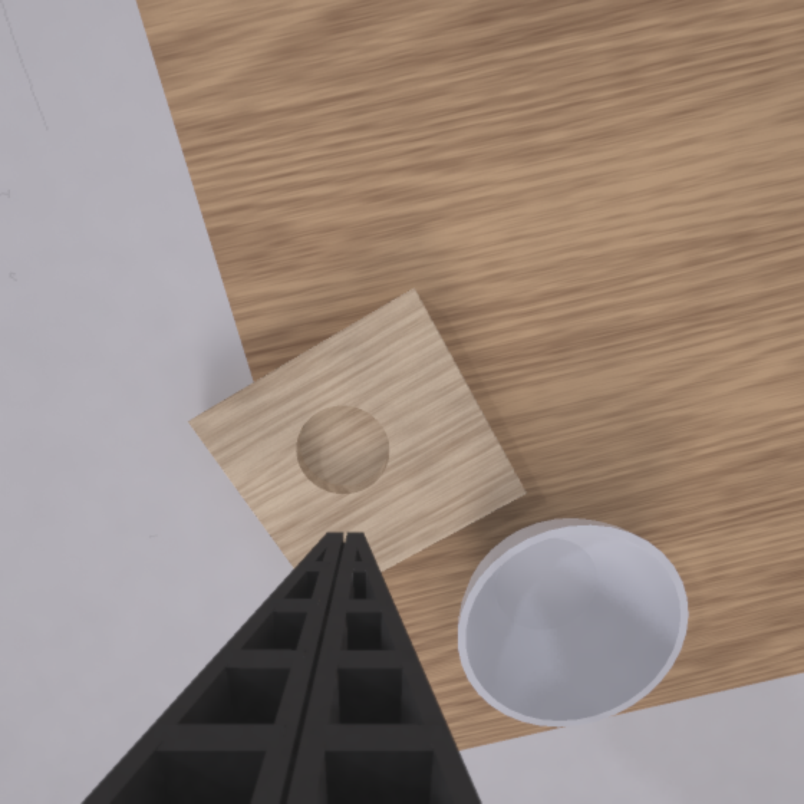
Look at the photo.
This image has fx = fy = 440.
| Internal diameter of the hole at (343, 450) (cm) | 3.5 |
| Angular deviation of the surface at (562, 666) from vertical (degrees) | 35 |
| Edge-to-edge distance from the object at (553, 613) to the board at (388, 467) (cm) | 1.1 |
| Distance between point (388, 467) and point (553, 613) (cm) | 10.7 |
